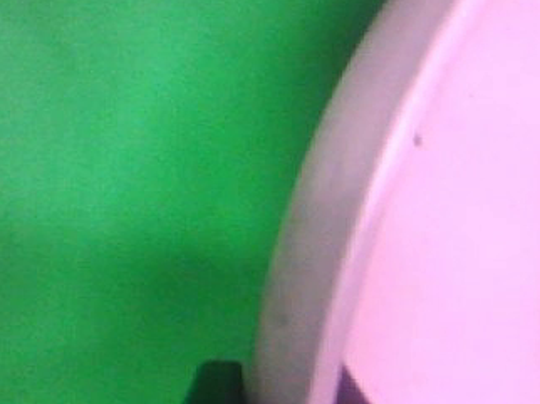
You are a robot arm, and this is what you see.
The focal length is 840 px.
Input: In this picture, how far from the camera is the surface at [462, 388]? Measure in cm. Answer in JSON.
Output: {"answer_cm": 13.5}
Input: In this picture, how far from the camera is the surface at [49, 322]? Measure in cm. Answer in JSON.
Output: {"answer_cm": 17.0}
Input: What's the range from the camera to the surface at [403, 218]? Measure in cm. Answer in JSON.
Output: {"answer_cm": 12.3}
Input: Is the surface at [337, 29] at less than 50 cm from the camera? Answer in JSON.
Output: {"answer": true}
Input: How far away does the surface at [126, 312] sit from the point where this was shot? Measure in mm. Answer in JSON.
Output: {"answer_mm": 180}
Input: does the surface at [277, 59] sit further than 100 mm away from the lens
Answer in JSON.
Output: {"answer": true}
